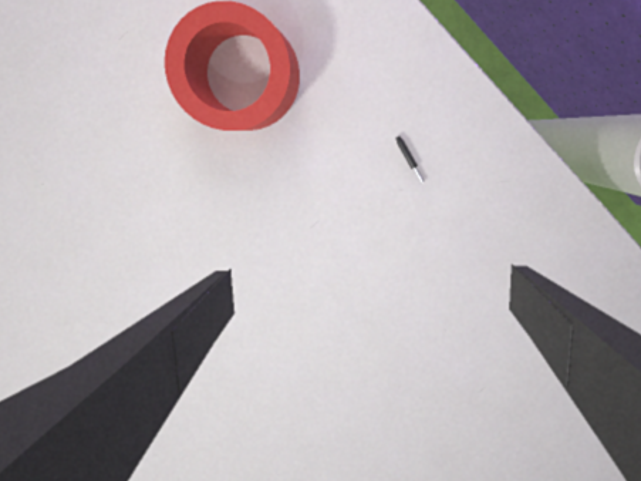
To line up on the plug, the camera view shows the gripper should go up.
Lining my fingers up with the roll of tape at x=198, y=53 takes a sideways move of 6.3 in to the left.
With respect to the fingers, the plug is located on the right.
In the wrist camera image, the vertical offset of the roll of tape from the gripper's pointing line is 4.7 in up.
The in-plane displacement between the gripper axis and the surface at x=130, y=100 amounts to 9.6 in to the left and 3.1 in up.
